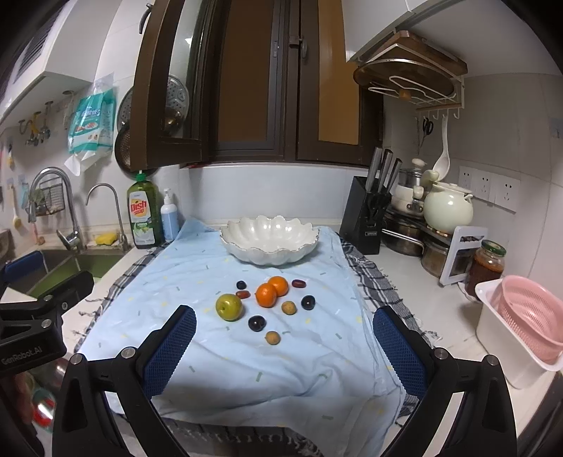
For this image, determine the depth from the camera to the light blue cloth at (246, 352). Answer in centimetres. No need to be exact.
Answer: 29 cm
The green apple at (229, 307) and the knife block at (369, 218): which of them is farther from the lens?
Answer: the knife block
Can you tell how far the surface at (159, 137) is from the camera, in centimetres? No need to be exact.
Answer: 41 cm
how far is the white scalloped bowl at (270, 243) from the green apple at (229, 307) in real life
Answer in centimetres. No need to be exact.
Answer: 35 cm
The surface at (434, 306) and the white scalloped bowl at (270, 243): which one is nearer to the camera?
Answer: the surface at (434, 306)
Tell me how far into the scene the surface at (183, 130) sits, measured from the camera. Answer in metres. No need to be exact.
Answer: 0.59 m
